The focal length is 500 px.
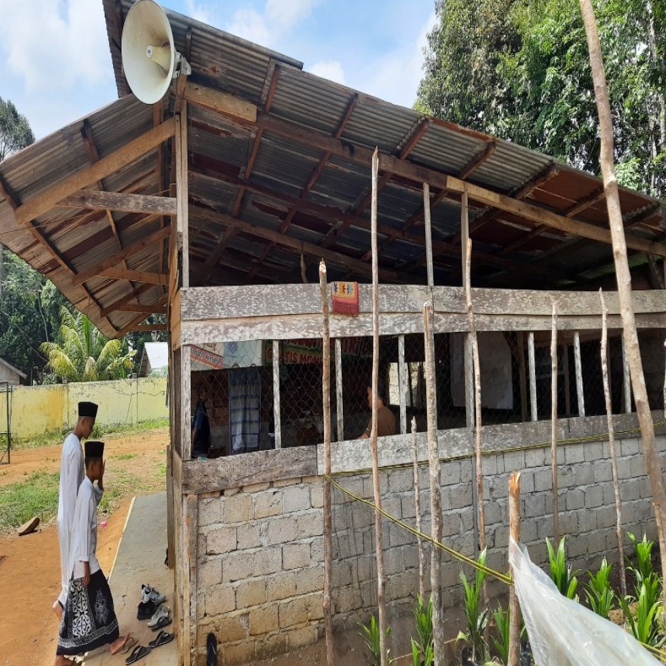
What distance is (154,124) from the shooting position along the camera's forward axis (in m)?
4.48

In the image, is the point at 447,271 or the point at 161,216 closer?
the point at 161,216

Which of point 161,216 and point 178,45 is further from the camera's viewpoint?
point 161,216

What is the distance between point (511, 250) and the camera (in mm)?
6839

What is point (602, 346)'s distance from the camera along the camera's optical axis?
14.4 feet

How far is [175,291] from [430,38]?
13.9 metres

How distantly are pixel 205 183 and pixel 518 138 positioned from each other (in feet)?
32.7

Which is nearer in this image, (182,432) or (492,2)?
(182,432)

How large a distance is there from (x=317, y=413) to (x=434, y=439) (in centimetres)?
493

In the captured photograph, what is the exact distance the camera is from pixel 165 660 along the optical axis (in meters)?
4.42

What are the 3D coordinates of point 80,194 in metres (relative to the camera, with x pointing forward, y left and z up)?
(4.25, 2.17, 1.19)

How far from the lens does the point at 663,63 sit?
25.1 ft

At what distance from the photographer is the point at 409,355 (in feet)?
32.9

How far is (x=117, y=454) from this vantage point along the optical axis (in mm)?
16364

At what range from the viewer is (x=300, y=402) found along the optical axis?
8.96m

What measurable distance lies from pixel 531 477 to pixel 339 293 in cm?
294

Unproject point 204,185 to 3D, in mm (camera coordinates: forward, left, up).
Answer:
(6010, 1557, 1793)

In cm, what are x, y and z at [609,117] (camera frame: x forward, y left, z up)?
(222, -124, 97)

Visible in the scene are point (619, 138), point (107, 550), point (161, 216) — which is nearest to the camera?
point (161, 216)

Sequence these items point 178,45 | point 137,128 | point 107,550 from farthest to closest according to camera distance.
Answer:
point 107,550 > point 137,128 > point 178,45

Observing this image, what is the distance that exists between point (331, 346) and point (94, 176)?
3383 millimetres

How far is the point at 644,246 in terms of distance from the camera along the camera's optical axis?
241 inches

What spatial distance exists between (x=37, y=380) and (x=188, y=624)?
27.7 m
